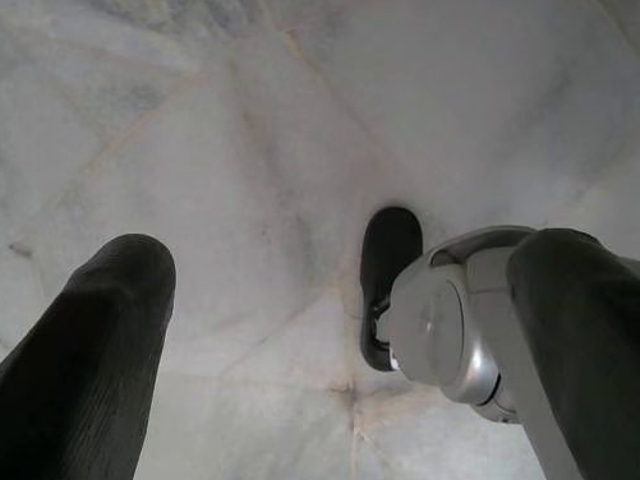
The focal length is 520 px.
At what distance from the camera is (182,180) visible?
0.594 metres

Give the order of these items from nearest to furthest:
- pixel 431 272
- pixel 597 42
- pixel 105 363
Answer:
pixel 105 363 → pixel 431 272 → pixel 597 42

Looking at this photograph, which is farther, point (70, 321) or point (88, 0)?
point (88, 0)

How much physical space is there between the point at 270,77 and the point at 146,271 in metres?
0.532

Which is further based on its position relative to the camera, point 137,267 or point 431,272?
point 431,272

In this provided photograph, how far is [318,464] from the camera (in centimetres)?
61.1

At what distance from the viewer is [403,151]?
0.587 meters

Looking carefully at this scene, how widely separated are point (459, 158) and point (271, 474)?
0.426 m

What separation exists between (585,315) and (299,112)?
53.5cm

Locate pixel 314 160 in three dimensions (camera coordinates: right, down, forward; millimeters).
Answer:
(-7, -91, 590)

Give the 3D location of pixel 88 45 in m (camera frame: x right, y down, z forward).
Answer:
(-0.267, -0.224, 0.585)

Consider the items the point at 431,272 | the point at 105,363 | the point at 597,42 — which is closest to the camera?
the point at 105,363

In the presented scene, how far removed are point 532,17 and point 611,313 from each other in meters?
0.596

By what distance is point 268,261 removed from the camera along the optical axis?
599 mm

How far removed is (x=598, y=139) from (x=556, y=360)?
0.578 meters

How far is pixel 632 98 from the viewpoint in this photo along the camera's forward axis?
1.893 feet

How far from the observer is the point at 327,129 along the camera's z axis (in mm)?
587

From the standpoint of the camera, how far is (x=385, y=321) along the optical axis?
1.721 feet

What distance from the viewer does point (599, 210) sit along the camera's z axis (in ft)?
1.918

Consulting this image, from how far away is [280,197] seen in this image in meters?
0.594

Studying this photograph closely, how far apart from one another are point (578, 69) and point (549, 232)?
0.566 m

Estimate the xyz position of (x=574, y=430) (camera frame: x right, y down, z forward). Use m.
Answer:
(0.040, 0.030, 0.083)
